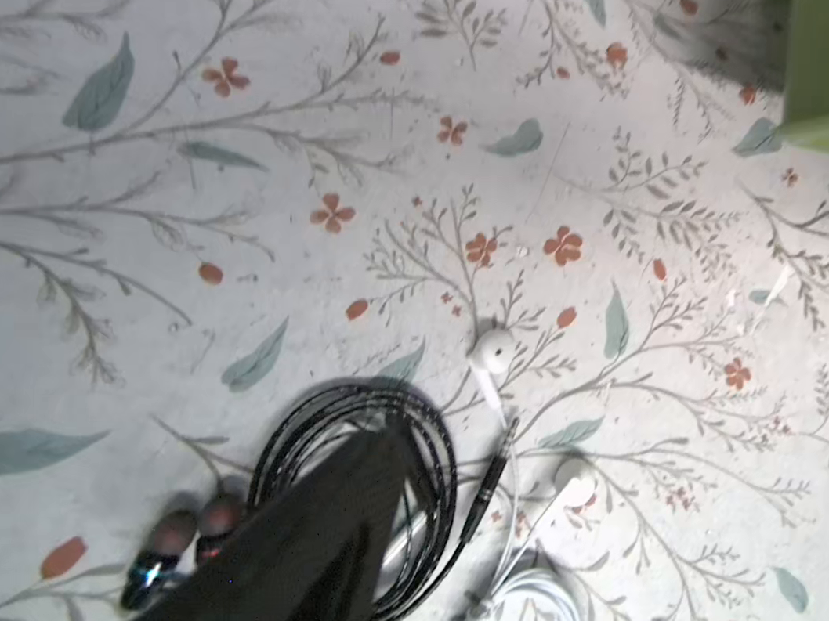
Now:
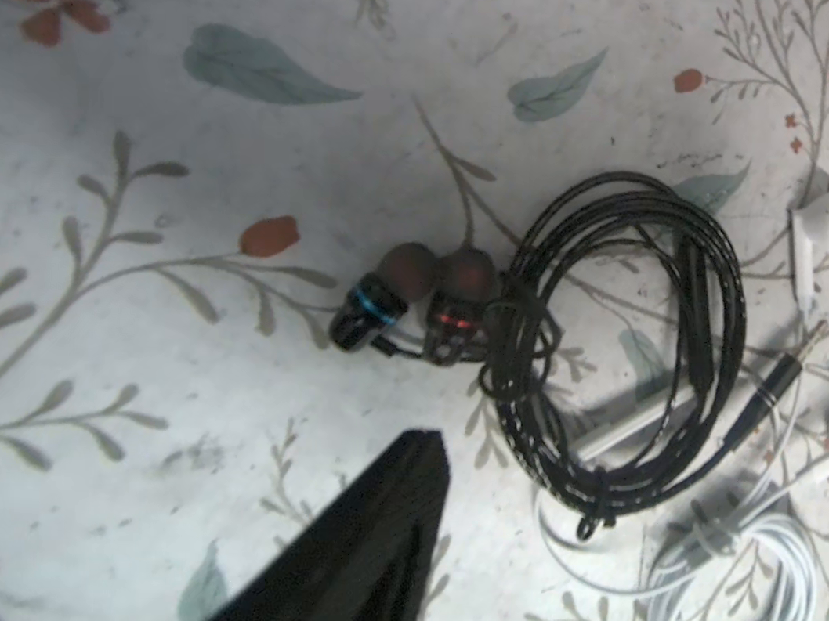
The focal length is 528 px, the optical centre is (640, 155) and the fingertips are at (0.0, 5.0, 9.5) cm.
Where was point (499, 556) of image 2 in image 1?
out of view
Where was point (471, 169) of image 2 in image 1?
[207, 441]
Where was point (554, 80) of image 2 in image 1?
[254, 355]
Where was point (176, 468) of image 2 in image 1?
out of view
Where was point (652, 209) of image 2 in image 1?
[356, 406]
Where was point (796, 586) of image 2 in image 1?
[566, 617]
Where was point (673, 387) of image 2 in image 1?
[410, 519]
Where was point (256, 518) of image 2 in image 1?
out of view
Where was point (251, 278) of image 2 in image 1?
[55, 593]
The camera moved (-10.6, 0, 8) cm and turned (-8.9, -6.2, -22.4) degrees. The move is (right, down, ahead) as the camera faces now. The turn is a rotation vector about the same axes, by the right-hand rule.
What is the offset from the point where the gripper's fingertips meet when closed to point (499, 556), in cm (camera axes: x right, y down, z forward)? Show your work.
Match in image 1: out of view, so can't triangulate
Depth ~ 13.1 cm
Right of the camera ~ -3.5 cm
Down from the camera ~ 9.3 cm
From the fingertips = (right, down, depth) - fingertips = (-3.5, 9.3, 13.1) - (0.0, 5.0, 9.5) = (-3.5, 4.3, 3.6) cm
Between the fingers? no
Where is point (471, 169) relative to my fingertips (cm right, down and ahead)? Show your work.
Match in image 1: (207, 441)
Lens distortion: small
Without the rotation = (207, 441) rotated by (8.9, 6.2, 22.4) degrees = (259, 177)
Parallax in x = 259 - 471 = -212 px
Pixels from centre = 259 - 640 = -381 px
Depth = (focal length * move right - pixels from centre * move ahead) / parallax = (528 * (-10.6) - (-381) * 8) / (-212) = (-5596.8 - (-3048)) / (-212) = -2548.8 / (-212) = 12.0 cm
Right of the camera = (x - centre x) * depth / focal length = (471 - 640) * 12.0 / 528 = -3.8 cm
Down from the camera = (y - centre y) * depth / focal length = (169 - 155) * 12.0 / 528 = 0.3 cm
From the fingertips = (right, down, depth) - fingertips = (-3.8, 0.3, 12.0) - (0.0, 5.0, 9.5) = (-3.8, -4.7, 2.5) cm
Between the fingers? no
